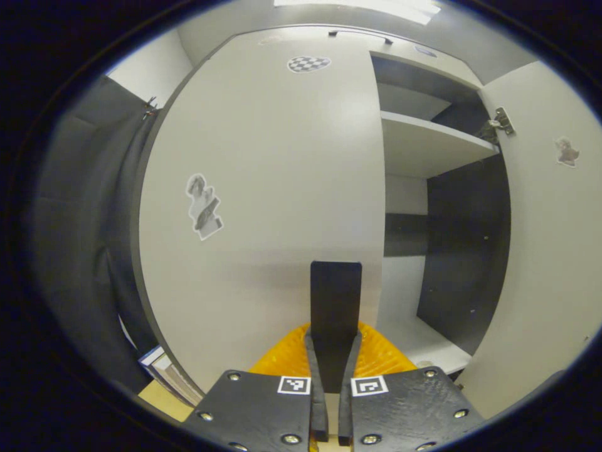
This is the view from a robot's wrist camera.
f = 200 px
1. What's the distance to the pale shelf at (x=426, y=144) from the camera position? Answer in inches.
9.7 in
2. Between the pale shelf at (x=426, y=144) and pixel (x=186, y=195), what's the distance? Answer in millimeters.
333 mm
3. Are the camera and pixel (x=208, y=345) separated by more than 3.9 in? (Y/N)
Y
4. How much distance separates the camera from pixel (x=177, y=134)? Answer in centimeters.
16.5 cm
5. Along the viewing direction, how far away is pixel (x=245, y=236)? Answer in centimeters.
16.3 cm
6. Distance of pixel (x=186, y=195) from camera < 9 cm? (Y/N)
N
